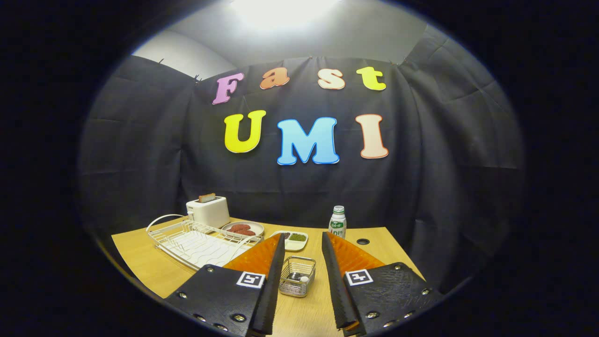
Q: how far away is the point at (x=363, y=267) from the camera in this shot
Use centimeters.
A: 7 centimeters
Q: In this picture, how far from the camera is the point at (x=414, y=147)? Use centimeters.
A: 69 centimeters
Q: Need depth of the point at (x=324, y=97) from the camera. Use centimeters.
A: 80 centimeters
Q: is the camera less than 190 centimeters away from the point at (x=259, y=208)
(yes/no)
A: Yes
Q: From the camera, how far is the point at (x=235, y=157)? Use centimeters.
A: 87 centimeters
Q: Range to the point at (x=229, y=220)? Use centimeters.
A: 72 centimeters
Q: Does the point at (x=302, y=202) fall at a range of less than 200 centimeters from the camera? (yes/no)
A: Yes
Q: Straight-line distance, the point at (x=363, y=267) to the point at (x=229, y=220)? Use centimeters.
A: 81 centimeters
